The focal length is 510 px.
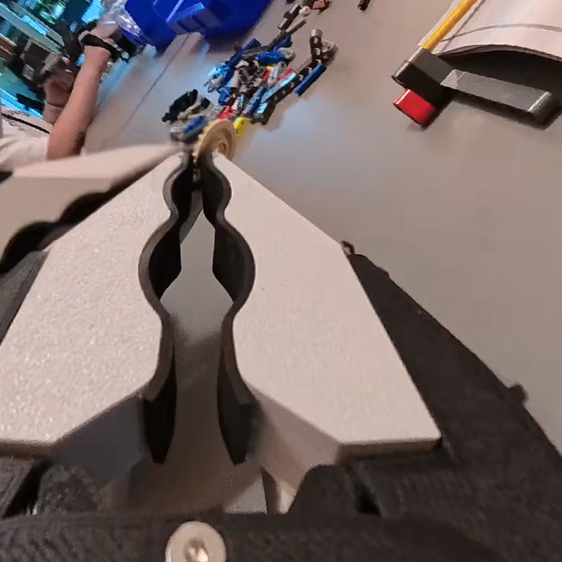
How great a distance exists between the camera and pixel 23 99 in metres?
2.75

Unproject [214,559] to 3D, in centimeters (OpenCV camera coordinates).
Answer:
(-0.8, 2.7, 5.6)

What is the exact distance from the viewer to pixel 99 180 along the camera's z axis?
14.8 centimetres

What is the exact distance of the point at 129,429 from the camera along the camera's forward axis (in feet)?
0.24

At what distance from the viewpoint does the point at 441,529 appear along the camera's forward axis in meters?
0.06

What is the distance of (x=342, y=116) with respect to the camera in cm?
26.8

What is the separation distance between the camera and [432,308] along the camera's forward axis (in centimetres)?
17.1

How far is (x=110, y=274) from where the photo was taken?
0.09 metres

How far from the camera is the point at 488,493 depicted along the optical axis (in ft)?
0.22

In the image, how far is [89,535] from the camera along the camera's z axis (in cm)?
5.3
